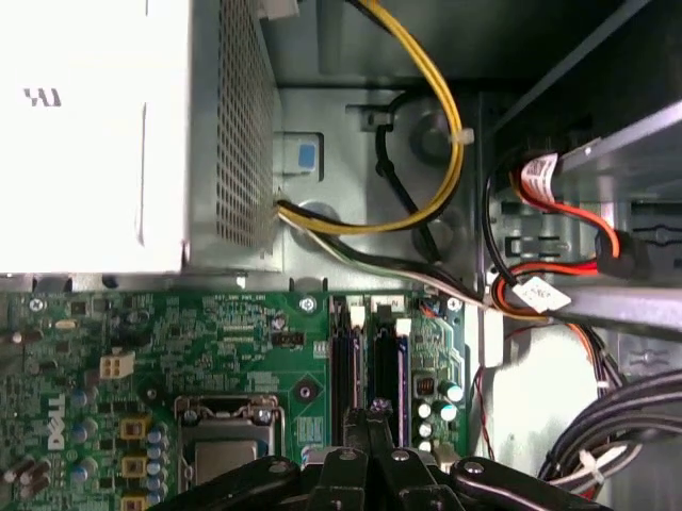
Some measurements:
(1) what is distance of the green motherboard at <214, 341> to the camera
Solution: About 8.2 in from the camera.
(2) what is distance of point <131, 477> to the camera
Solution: About 7.8 in from the camera.
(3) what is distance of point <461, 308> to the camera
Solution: About 8.4 in from the camera.
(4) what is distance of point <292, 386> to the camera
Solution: About 8.2 in from the camera.
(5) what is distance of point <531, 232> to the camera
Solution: About 8.7 in from the camera.
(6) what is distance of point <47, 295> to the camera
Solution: About 8.1 in from the camera.
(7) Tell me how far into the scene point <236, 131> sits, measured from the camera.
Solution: Maybe 4.3 in.
